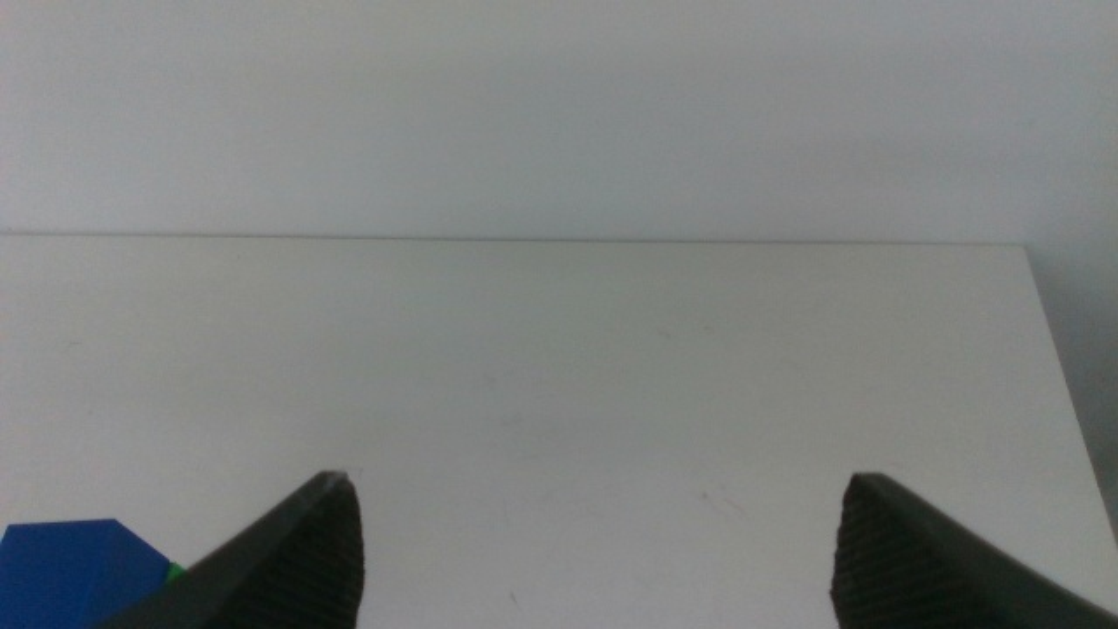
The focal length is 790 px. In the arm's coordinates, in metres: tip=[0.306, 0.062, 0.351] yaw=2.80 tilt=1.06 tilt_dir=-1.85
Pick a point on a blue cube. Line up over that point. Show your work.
Blue cube: at (70, 572)
Going straight down, the gripper lands: below the image
Offset right in the image ≈ -0.239 m
Offset up in the image ≈ 0.083 m
Image right, in the arm's axes = (cos(yaw), sin(yaw)) = (cos(2.80), sin(2.80)) = (-0.942, 0.335)
Image up, in the arm's axes = (-sin(yaw), cos(yaw)) = (-0.335, -0.942)
Move = offset right × image right + offset up × image up = -0.239 × (-0.942, 0.335) + 0.083 × (-0.335, -0.942) = (0.197, -0.158) m
Goal = tip + move = (0.306, 0.062) + (0.197, -0.158) = (0.503, -0.096) m
Distance to move = √(0.197² + (-0.158)²) = 0.253 m
Lined up before moving (within 0.02 m)? 0.253 ≥ 0.02, so no
